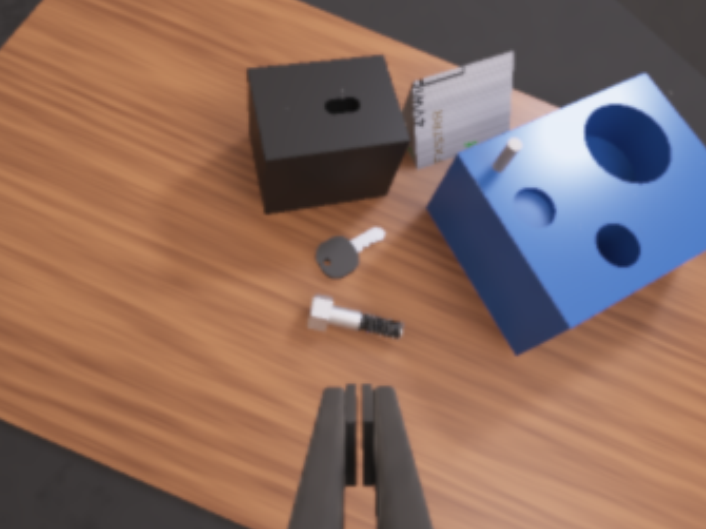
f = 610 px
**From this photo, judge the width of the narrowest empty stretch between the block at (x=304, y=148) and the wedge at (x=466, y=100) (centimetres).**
1.7

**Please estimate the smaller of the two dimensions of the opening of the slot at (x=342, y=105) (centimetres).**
0.9

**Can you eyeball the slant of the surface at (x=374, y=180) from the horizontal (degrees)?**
90

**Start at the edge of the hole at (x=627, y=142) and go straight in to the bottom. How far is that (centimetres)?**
3.3

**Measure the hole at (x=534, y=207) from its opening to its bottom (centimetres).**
0.5

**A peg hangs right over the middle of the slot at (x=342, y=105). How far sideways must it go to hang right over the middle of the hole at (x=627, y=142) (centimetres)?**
14.4

